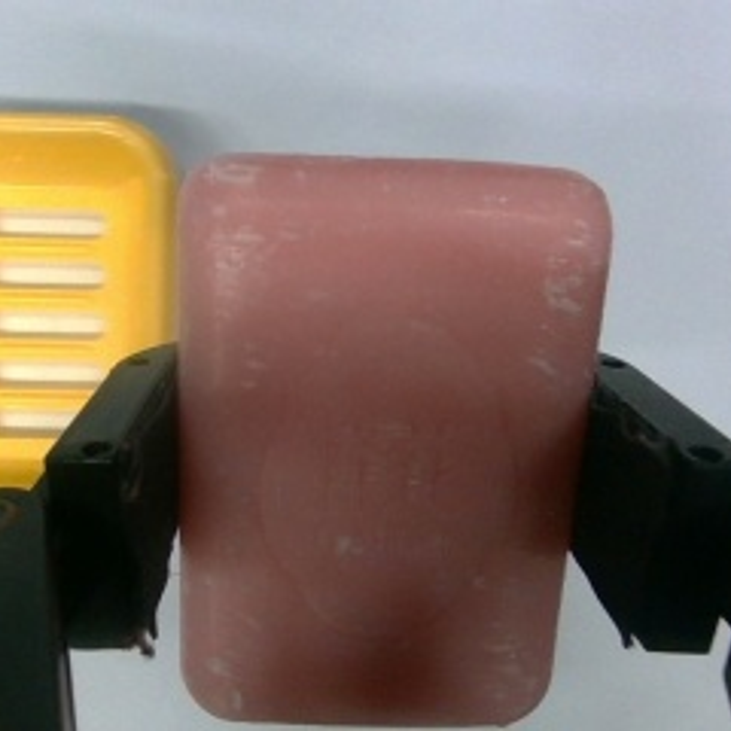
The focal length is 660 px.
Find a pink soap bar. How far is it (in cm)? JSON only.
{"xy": [394, 281], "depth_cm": 7.5}
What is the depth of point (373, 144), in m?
0.239
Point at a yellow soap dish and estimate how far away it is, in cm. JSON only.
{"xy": [16, 220], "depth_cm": 22.5}
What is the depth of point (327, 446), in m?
0.079
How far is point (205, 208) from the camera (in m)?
0.075
